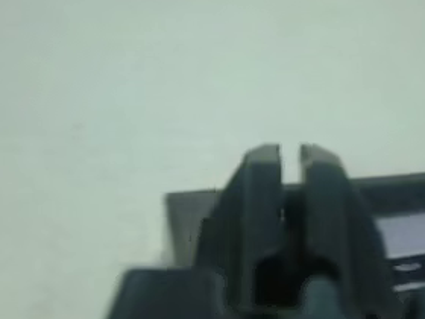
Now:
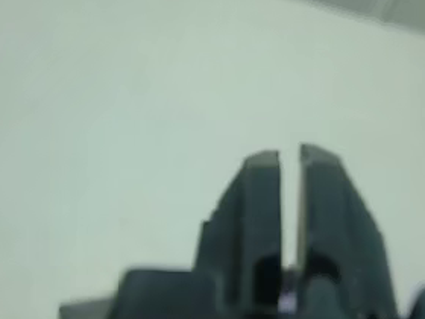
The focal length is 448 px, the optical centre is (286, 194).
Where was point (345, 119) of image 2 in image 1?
out of view
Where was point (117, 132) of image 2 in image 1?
out of view
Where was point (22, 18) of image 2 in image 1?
out of view
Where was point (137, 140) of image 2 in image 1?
[249, 2]
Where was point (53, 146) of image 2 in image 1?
[150, 1]
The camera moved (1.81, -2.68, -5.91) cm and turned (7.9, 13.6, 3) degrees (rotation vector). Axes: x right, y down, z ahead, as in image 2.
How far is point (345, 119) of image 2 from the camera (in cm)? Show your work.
In image 1: out of view, so can't triangulate
Estimated depth ≈ 42.3 cm
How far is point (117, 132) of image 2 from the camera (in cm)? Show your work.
In image 1: out of view, so can't triangulate
Estimated depth ≈ 27.2 cm
